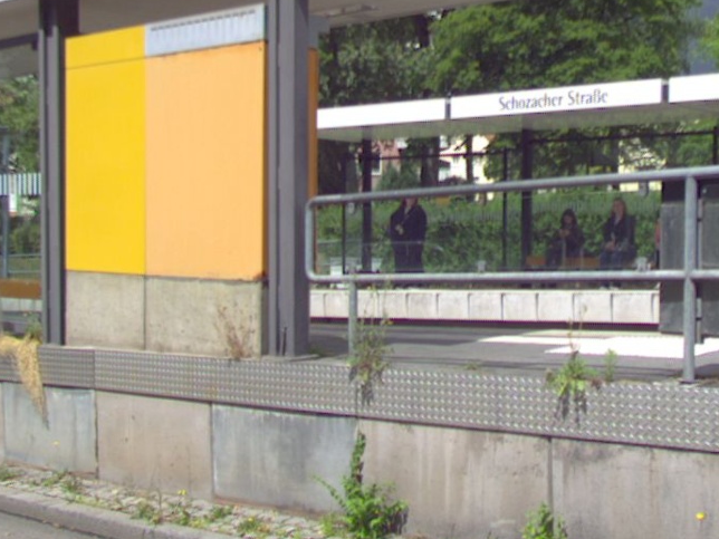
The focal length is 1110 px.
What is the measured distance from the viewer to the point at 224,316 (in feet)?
21.3

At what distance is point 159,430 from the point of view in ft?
22.9

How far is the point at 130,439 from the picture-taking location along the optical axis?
23.6ft

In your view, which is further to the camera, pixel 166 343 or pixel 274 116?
pixel 166 343

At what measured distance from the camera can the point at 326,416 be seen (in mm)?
6034

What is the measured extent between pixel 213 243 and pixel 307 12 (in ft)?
4.75

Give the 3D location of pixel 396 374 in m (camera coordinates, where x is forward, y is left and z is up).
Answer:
(5.65, -0.19, -0.52)

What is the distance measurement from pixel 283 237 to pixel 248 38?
115 centimetres

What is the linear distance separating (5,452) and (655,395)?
529 cm

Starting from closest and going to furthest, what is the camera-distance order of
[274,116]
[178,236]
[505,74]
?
[274,116]
[178,236]
[505,74]

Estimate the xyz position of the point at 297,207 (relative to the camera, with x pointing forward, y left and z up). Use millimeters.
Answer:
(6207, 346, 336)

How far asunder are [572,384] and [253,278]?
7.23 ft

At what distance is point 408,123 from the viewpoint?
17350mm

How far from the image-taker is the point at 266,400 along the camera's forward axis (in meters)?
6.28

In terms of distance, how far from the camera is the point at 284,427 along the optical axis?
20.3 feet

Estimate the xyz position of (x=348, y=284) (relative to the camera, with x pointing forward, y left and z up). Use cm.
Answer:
(588, 5, -7)

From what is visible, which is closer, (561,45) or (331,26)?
(331,26)

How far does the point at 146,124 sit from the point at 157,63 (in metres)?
0.40

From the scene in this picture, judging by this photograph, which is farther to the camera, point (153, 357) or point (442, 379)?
point (153, 357)

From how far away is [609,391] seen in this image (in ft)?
15.7

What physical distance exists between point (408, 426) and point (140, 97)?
2.90 meters

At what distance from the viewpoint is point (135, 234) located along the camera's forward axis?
718 centimetres

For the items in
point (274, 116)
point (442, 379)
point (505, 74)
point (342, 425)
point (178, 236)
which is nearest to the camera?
point (442, 379)
